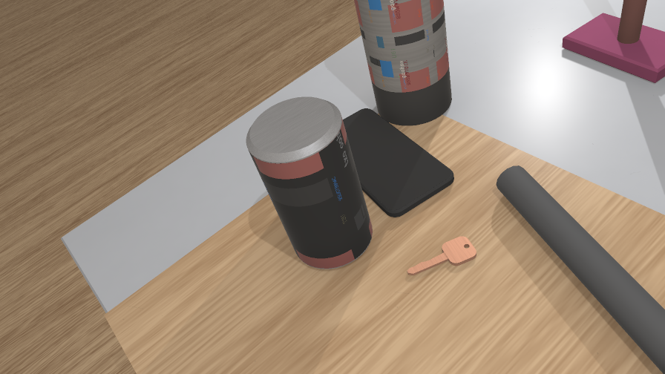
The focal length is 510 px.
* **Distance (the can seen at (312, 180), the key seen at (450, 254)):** 124 millimeters
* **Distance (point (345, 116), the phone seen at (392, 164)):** 107 millimeters
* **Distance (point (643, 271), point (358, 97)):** 320 millimeters
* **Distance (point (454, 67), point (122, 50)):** 2222 millimeters
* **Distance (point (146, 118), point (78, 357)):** 969 millimeters
